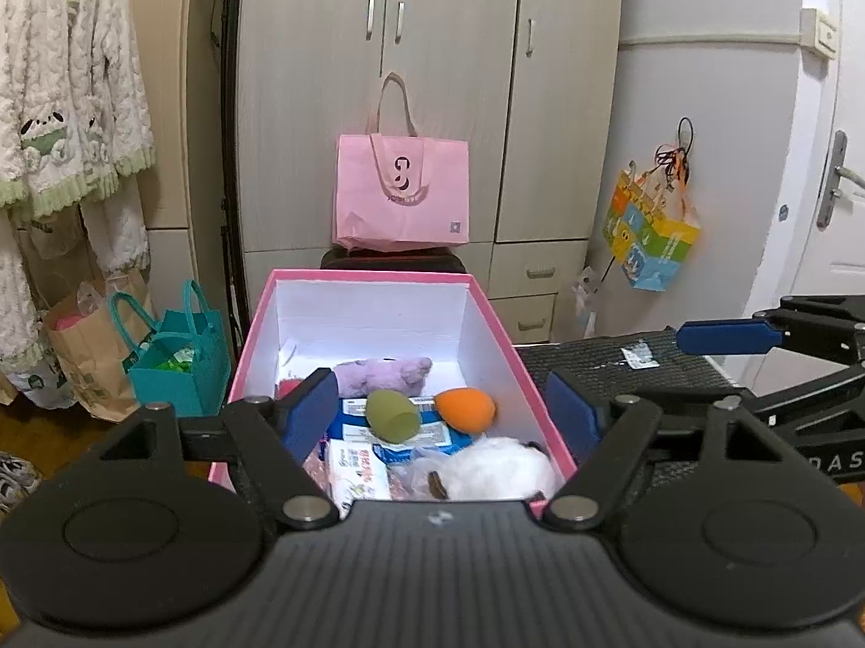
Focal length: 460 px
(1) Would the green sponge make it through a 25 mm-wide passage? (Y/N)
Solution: N
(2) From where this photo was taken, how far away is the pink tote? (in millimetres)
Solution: 1050 mm
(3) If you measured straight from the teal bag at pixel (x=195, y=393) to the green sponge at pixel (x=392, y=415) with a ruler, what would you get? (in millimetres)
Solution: 718 mm
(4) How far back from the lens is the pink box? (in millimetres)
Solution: 457 mm
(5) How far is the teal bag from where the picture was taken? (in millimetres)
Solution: 865 mm
